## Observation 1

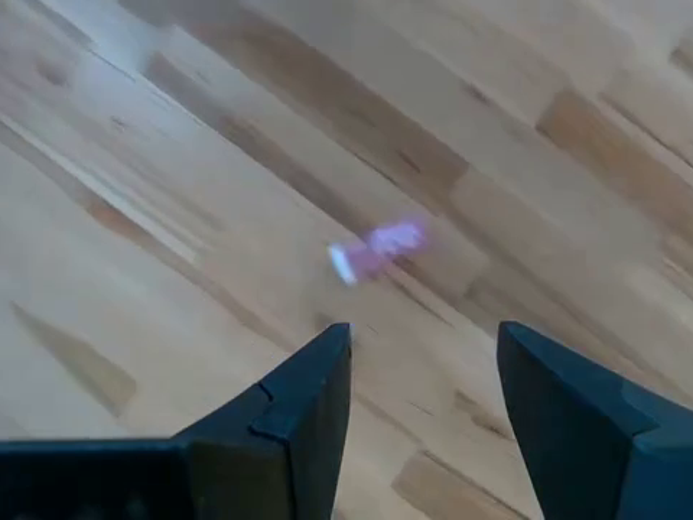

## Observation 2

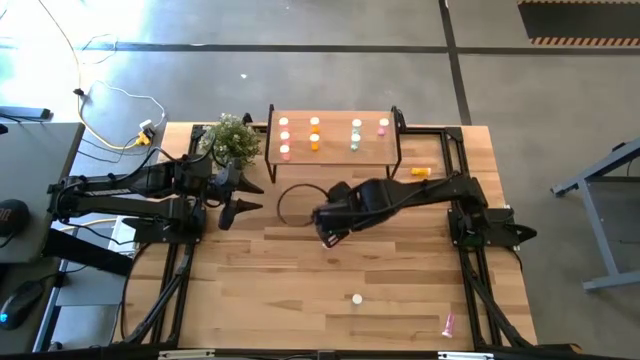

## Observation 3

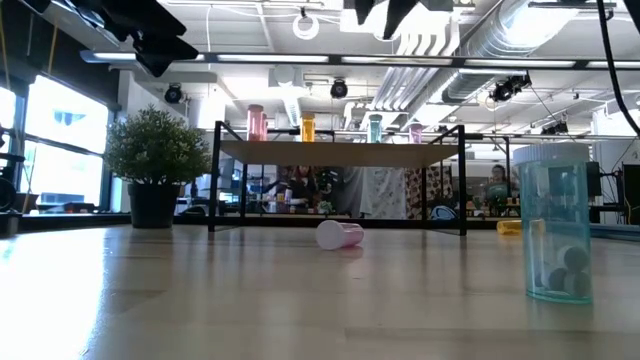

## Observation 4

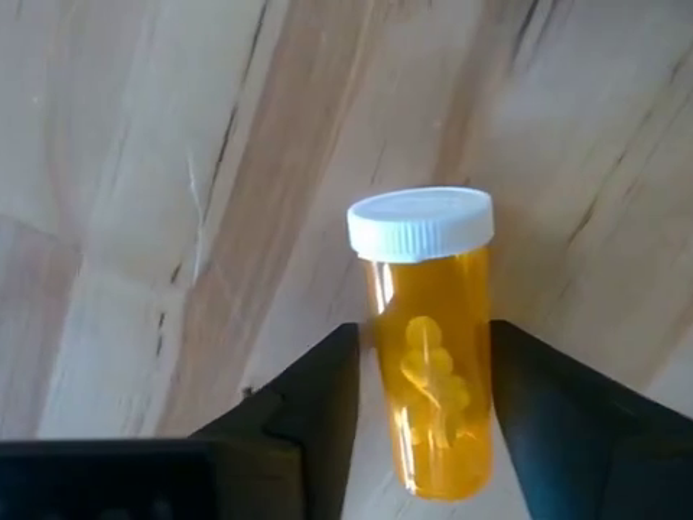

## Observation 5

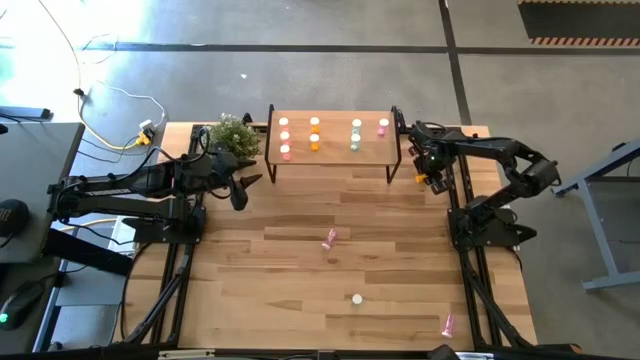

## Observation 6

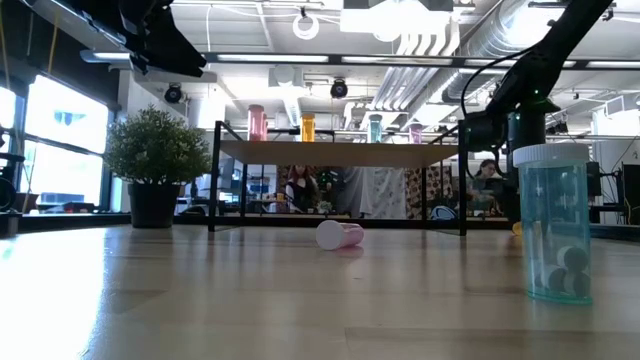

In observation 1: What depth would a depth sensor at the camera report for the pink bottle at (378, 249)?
Roughly 32.5 centimeters.
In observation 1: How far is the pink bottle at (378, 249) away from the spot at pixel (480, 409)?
My estimate is 13.4 centimeters.
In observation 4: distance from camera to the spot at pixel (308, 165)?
Estimated at 10.4 centimeters.
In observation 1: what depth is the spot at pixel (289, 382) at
It's about 7.5 centimeters away.
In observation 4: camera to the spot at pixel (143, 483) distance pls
I'd estimate 3.7 centimeters.
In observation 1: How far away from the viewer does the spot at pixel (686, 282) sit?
About 30.2 centimeters.
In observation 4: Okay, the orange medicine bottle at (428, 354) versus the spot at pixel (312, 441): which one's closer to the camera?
The spot at pixel (312, 441) is in front.
